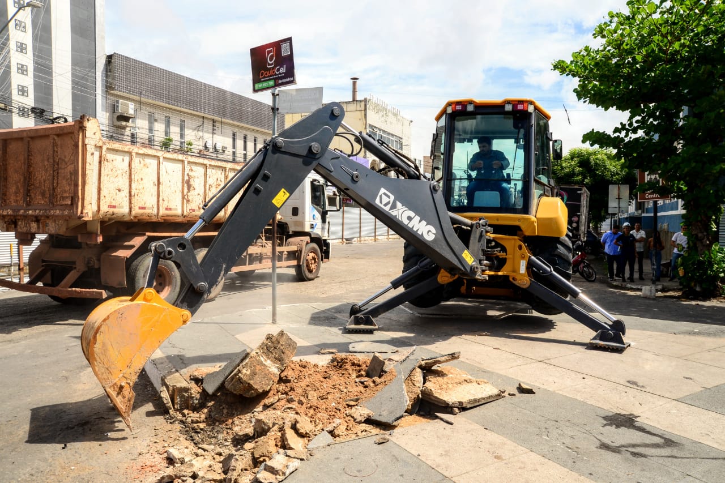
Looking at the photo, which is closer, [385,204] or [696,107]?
[385,204]

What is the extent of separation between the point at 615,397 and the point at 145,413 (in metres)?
4.40

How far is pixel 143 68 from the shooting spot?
1110 inches

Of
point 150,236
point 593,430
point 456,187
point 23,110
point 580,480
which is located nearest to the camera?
point 580,480

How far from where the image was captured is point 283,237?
13852 millimetres

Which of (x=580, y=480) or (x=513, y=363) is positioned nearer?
(x=580, y=480)

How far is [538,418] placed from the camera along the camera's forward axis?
455 cm

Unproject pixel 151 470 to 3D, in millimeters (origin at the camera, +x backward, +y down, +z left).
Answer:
(-3875, 1653, 1520)

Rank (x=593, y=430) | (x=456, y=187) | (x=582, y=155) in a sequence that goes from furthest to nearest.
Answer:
(x=582, y=155)
(x=456, y=187)
(x=593, y=430)

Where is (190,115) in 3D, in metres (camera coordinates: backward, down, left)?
(-31.17, -7.32, 9.96)

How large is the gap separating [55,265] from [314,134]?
669 centimetres

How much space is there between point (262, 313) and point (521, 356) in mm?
4445

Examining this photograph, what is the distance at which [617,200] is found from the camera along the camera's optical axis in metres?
16.5

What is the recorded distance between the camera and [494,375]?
577cm

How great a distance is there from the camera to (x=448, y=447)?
398cm

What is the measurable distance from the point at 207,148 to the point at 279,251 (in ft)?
68.5

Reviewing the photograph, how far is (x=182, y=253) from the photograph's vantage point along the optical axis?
15.1ft

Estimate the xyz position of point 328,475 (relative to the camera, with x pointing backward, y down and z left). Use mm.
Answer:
(-3578, 1560, 224)

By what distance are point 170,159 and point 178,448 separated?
274 inches

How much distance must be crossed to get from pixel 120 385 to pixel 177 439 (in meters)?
0.70

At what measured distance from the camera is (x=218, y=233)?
495 centimetres

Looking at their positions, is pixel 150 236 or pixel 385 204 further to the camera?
pixel 150 236

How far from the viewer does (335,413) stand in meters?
4.55
